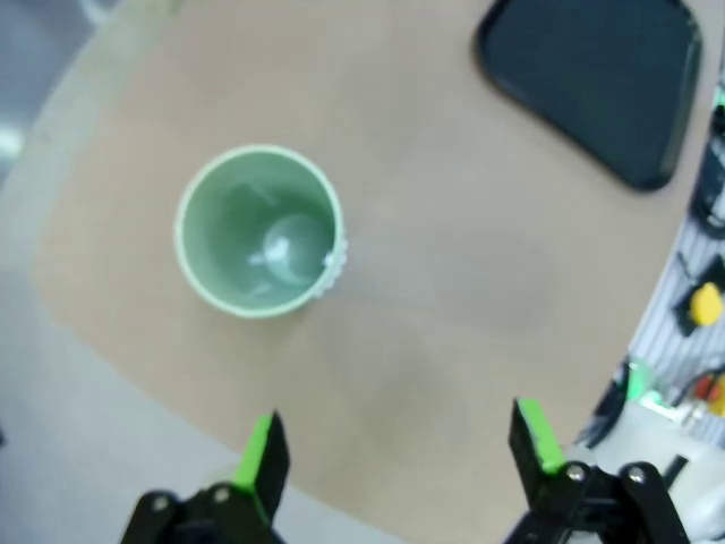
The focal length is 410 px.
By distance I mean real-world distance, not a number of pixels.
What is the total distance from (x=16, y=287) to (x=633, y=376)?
6.143 feet

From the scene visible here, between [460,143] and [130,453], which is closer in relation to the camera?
[460,143]

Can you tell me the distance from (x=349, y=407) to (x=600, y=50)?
1.527 feet

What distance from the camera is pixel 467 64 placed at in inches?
14.15

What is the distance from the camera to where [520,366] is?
366 millimetres

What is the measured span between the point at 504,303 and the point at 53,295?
0.464 m

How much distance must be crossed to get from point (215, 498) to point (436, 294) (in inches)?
11.75

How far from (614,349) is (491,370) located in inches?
5.52

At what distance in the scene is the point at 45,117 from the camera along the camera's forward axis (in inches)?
48.33

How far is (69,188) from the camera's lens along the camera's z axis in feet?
1.169

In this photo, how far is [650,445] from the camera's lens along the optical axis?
0.391 meters

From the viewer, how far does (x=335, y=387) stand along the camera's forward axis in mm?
363

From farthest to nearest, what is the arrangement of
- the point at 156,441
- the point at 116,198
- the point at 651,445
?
the point at 156,441 → the point at 651,445 → the point at 116,198

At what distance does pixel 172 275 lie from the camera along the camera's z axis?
1.179ft

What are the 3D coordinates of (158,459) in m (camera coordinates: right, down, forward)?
(-0.708, 0.621, 1.209)

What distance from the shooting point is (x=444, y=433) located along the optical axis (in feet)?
1.202

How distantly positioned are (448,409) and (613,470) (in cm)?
29.1

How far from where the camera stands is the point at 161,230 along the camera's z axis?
35.8 centimetres

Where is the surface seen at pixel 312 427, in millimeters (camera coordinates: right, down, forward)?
(-47, 137, 364)

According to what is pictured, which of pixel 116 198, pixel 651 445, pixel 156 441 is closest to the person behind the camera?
pixel 116 198

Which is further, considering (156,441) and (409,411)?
(156,441)

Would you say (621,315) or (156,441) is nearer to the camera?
(621,315)

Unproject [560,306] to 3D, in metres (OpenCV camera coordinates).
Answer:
(0.189, 0.026, 0.366)
